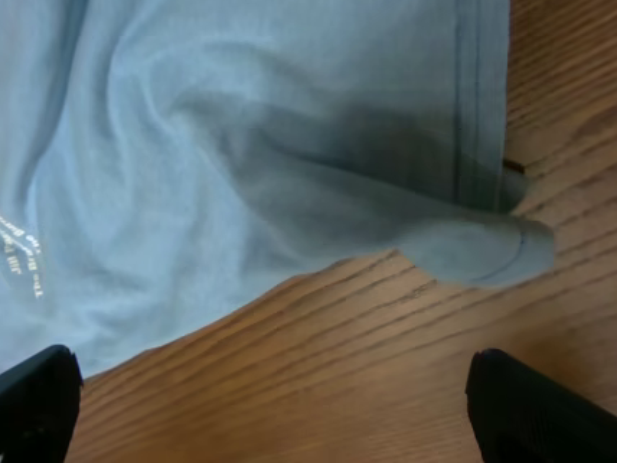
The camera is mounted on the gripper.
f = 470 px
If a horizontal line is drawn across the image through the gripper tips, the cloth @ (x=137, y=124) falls above it.
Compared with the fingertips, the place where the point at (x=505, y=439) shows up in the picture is lower.
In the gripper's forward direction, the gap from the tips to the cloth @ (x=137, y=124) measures 0.118 metres.
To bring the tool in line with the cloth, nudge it left.
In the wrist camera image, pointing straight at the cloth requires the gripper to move up.
